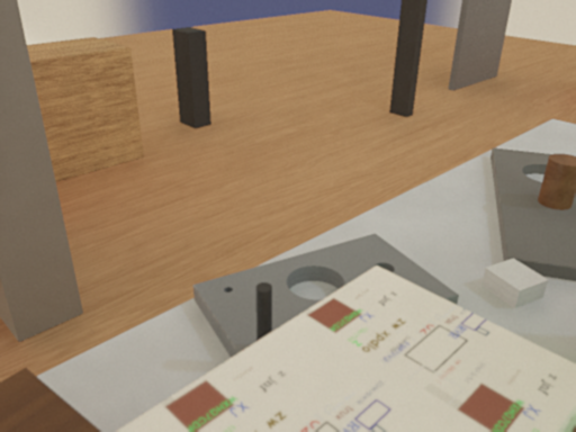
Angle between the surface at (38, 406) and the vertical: 90 degrees
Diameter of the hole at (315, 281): 1.2 in
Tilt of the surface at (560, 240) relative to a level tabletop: 0 degrees
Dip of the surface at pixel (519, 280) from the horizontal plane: 0 degrees
